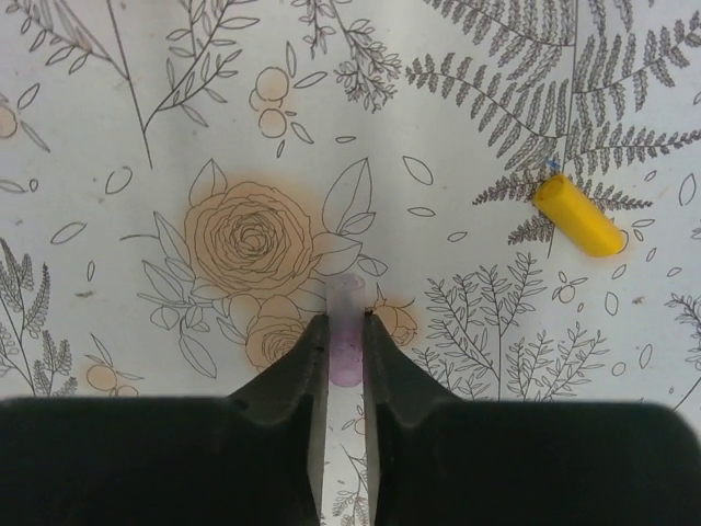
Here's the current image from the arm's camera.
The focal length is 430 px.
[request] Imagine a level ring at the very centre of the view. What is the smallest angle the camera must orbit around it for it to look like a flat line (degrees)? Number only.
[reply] 67
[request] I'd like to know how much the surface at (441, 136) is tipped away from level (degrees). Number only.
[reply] 0
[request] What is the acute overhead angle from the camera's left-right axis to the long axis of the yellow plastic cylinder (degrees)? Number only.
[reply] 40
